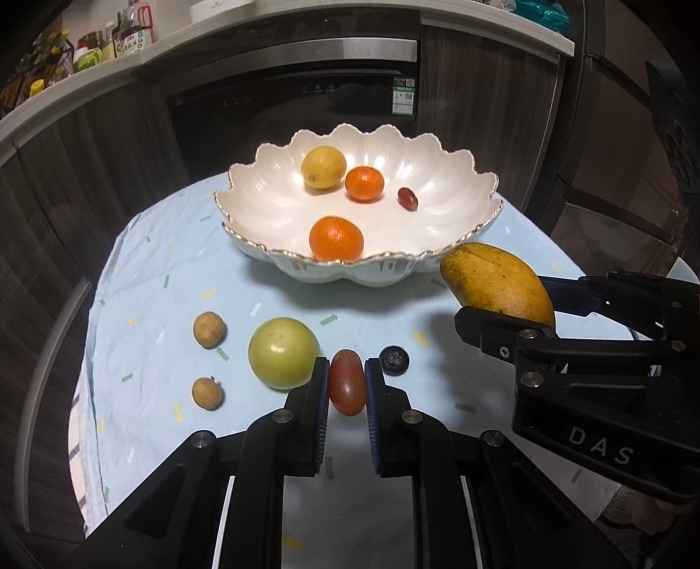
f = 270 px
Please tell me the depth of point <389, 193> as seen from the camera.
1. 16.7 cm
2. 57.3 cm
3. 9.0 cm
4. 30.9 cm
4. 30.9 cm

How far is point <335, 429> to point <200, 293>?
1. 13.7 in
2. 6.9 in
2. 6.9 in

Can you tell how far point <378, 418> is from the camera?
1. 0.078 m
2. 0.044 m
1. 0.078 m

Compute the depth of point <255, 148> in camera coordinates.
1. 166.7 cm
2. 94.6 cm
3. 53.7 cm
3. 53.7 cm

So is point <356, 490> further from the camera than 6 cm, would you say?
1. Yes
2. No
1. Yes

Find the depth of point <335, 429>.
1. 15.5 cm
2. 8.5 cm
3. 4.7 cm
1. 15.5 cm

